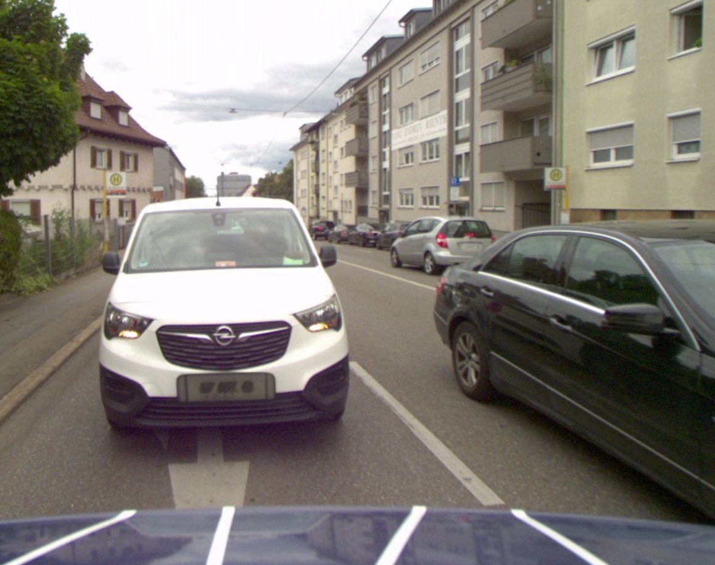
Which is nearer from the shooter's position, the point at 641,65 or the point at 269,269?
the point at 269,269

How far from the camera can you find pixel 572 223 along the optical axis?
2242 cm

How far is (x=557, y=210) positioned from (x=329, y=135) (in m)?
41.7

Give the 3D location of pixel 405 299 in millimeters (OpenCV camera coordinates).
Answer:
(750, 307, 11579)

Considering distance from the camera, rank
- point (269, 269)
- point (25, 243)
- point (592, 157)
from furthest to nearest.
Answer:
1. point (592, 157)
2. point (25, 243)
3. point (269, 269)

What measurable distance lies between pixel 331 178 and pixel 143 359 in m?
59.6

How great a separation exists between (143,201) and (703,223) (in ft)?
93.1

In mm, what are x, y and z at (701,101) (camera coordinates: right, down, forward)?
(8693, -4886, 16996)

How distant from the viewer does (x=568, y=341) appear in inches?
135

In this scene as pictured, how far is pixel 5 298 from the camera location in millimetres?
9191

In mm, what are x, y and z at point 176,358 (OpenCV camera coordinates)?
(-1129, 470, 3344)

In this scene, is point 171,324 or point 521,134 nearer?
point 171,324

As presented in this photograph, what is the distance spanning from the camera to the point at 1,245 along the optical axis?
866 cm

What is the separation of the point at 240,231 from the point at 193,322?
144 cm

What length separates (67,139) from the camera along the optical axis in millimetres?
9710

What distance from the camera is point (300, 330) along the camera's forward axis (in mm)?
3680

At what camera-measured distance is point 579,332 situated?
340cm

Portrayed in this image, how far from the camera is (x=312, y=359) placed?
3.79 metres

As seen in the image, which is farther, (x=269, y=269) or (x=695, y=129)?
(x=695, y=129)

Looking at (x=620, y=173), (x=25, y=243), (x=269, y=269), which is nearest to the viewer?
(x=269, y=269)

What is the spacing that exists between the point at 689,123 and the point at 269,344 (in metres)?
17.5

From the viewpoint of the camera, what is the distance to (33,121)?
8233 millimetres

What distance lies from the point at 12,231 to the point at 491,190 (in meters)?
22.9
